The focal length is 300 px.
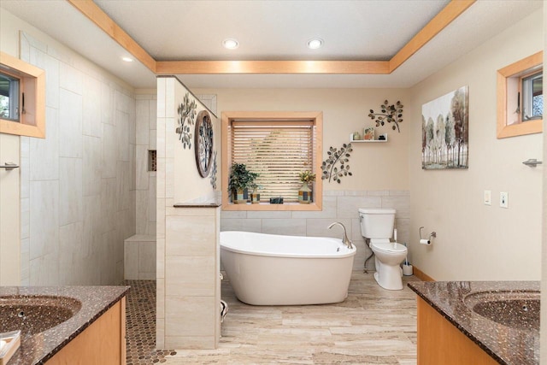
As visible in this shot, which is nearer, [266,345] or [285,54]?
[266,345]

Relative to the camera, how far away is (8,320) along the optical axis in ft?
3.54

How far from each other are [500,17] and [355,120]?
1984 millimetres

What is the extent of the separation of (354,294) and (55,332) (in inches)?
117

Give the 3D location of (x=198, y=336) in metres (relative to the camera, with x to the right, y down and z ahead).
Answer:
(-0.56, 1.16, 2.29)

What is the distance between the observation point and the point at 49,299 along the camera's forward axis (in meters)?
1.14

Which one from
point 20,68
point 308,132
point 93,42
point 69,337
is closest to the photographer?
point 69,337

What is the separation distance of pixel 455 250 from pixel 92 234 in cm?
373

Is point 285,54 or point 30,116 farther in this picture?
point 285,54

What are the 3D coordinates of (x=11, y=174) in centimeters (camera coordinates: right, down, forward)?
(-188, -6, 218)

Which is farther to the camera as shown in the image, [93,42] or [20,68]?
[93,42]

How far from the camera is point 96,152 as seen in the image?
321 cm

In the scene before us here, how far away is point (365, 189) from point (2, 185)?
3.71m

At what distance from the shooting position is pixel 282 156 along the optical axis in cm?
441

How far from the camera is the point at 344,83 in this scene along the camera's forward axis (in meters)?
3.83

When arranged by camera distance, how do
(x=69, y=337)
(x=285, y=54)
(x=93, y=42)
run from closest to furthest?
(x=69, y=337) < (x=93, y=42) < (x=285, y=54)

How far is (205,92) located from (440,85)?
9.32 feet

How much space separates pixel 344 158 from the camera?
4090 millimetres

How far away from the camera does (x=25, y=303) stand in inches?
43.7

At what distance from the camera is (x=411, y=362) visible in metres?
2.13

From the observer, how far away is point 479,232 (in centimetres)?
271

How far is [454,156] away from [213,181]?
8.89 ft

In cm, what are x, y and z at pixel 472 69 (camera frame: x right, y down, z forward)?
(183, -104, 280)
